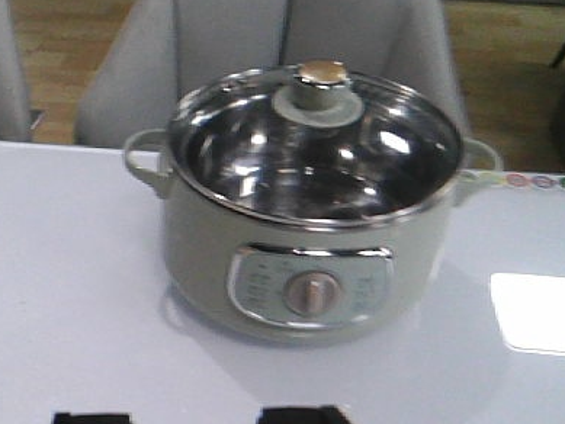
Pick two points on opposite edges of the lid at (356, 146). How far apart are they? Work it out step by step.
Real size: about 23.5 cm
Edge pixels: (169, 132), (461, 154)
Apparent size = sqrt((461 - 169)^2 + (154 - 132)^2) = 293 px
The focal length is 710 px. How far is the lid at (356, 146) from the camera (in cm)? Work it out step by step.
Depth = focal length * real size / apparent size = 710 * 23.5 / 293 = 56.9 cm
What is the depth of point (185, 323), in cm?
62.6
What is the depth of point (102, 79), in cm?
88.1
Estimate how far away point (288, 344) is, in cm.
60.9
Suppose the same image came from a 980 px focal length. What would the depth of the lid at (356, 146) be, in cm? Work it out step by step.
Depth = focal length * real size / apparent size = 980 * 23.5 / 293 = 78.6 cm
